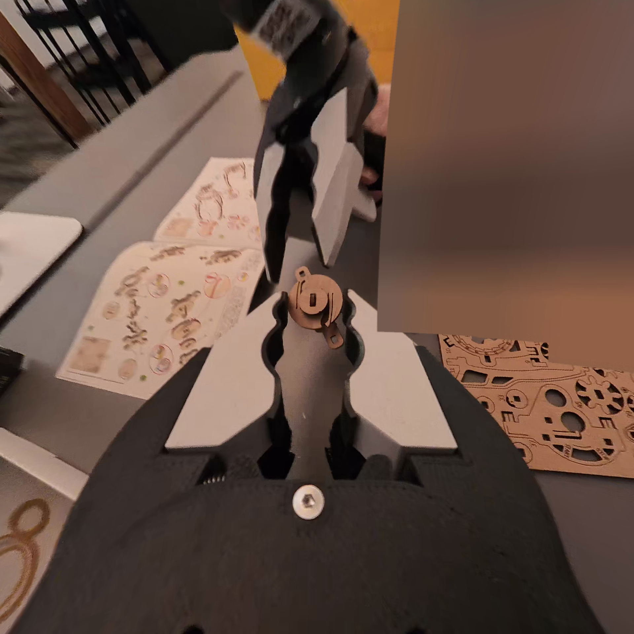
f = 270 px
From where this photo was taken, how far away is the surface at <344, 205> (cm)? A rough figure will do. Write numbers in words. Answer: fourteen centimetres
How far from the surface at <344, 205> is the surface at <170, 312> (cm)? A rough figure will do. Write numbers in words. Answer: sixteen centimetres
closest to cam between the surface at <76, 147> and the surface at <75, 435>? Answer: the surface at <75, 435>
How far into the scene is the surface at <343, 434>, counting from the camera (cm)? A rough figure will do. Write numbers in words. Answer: eight centimetres
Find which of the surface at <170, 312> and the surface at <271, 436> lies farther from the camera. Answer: the surface at <170, 312>
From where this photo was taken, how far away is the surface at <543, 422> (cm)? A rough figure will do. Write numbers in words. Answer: fifteen centimetres
